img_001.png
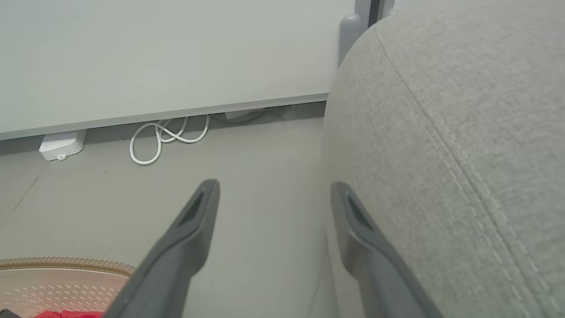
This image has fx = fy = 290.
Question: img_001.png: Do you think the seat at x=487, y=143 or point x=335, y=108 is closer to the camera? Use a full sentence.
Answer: Checking the seat at x=487, y=143 against point x=335, y=108, the one with less depth is the seat at x=487, y=143.

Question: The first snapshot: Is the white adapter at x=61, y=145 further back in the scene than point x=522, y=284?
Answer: yes

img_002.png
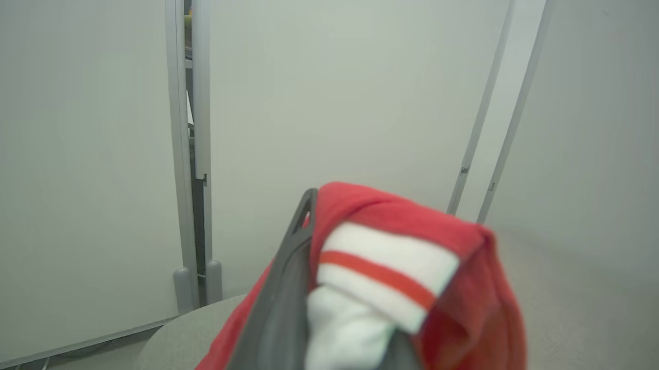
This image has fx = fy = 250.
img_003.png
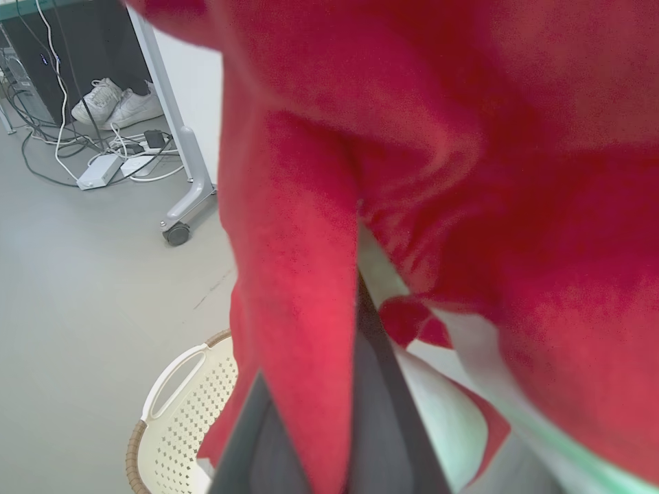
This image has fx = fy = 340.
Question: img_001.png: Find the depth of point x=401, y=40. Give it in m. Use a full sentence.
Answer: Point x=401, y=40 appears at a camera distance of 0.223 m.

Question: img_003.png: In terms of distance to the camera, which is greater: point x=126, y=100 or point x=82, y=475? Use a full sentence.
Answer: For point x=126, y=100 versus point x=82, y=475, the deeper object is point x=126, y=100.

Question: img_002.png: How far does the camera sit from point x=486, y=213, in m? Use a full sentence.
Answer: The camera sees point x=486, y=213 at a depth of 1.107 m.

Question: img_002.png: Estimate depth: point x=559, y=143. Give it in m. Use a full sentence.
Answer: The photo places point x=559, y=143 at a depth of 0.825 m.

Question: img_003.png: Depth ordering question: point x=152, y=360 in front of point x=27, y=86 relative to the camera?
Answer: yes

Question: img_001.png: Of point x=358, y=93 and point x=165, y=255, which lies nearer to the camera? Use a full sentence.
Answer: Comparing point x=358, y=93 and point x=165, y=255, the smaller distance from the camera belongs to point x=165, y=255.

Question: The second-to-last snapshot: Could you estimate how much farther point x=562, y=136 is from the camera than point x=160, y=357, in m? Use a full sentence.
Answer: With point x=160, y=357 set to zero depth, point x=562, y=136 sits at 0.460 m.

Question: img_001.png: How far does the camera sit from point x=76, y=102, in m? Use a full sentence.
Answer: From where the picture was taken, point x=76, y=102 is about 0.627 m away.

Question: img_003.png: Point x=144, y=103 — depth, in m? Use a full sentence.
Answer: The z-distance from the camera to point x=144, y=103 is 1.565 m.

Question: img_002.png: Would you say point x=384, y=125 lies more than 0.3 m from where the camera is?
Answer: yes

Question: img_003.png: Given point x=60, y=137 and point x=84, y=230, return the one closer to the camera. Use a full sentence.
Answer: Of point x=60, y=137 and point x=84, y=230, the lower depth value goes to point x=84, y=230.

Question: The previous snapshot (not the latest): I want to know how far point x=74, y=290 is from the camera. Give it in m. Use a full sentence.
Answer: The estimated depth of point x=74, y=290 from the camera is 0.552 m.

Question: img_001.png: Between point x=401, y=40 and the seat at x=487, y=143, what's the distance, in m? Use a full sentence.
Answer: In the real scene, point x=401, y=40 and the seat at x=487, y=143 are separated by 0.126 m, point to point.

